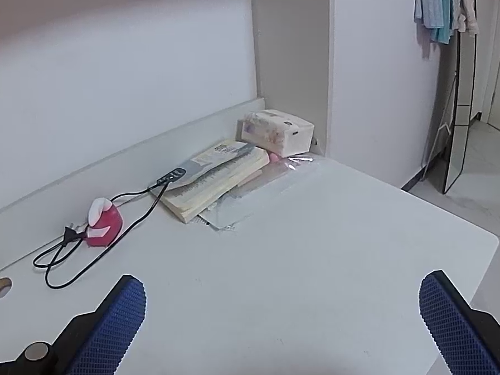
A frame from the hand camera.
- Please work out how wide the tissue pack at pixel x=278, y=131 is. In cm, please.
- about 9.0 cm
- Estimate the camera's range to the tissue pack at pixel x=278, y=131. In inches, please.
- about 26.3 in
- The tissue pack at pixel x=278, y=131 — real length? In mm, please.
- about 161 mm
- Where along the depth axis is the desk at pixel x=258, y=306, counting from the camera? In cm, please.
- about 43.0 cm
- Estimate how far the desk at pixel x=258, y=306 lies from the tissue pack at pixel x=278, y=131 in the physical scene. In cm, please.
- about 35.7 cm
